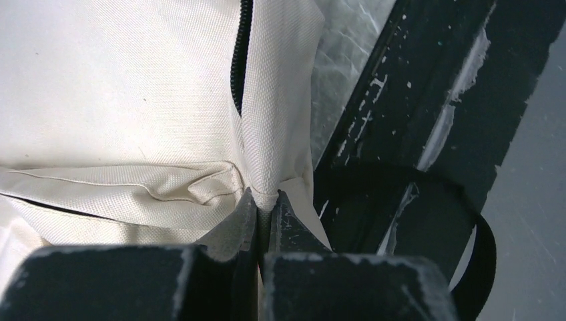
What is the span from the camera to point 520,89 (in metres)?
0.220

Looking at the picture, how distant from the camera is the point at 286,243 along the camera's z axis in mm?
79

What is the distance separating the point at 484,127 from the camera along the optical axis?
220 millimetres

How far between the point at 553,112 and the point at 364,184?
0.151 metres

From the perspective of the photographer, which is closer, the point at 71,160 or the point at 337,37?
the point at 71,160

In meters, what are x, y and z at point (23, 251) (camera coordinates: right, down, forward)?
(-0.177, 0.061, 0.195)

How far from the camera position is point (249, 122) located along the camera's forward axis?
0.368 ft

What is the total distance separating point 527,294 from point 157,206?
260 mm

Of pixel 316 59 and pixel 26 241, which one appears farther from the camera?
pixel 316 59

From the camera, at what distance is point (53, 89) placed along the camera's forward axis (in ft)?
0.659

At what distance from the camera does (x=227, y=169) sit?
0.167m

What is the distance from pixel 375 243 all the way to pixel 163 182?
0.160 m

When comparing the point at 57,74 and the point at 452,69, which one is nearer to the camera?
the point at 57,74

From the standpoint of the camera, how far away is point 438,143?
224mm

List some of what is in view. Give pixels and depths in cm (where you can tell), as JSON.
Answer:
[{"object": "black strap", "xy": [485, 253], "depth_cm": 21.2}, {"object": "zipper", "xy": [241, 53]}]

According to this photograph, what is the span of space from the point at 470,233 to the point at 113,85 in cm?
27.3

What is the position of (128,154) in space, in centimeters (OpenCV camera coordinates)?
(-10.1, -0.5, 18.8)

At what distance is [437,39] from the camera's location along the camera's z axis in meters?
0.235
